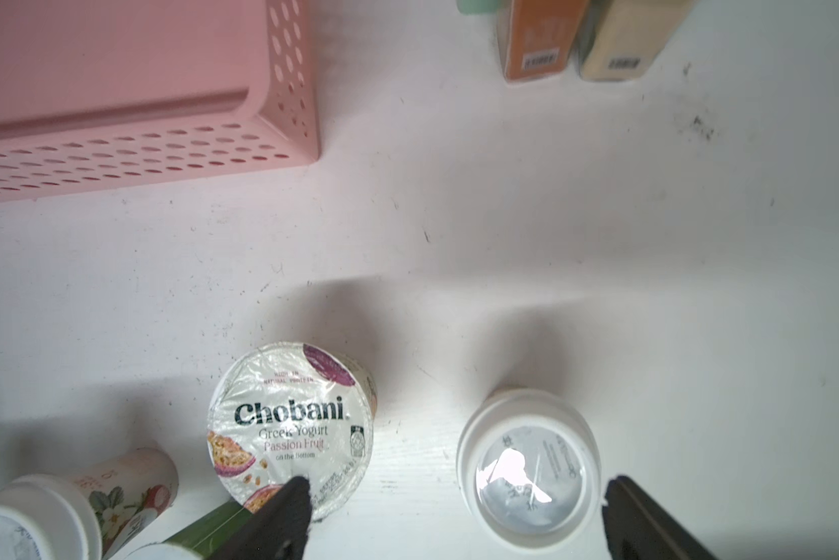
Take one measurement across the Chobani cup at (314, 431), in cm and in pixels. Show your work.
Real size ≈ 9.3 cm
Opposite edges: (208, 418), (372, 439)
Size in the image = √((372 − 208)² + (439 − 418)²) = 165 px
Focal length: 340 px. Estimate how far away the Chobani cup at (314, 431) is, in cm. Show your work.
Distance from the camera = focal length × real size / size in the image = 340 × 9.3 / 165 = 19.2 cm
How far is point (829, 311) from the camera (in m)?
0.229
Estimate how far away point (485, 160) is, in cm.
23.8
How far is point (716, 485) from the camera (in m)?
0.234
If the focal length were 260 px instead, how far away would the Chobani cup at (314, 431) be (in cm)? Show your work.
Distance from the camera = focal length × real size / size in the image = 260 × 9.3 / 165 = 14.7 cm
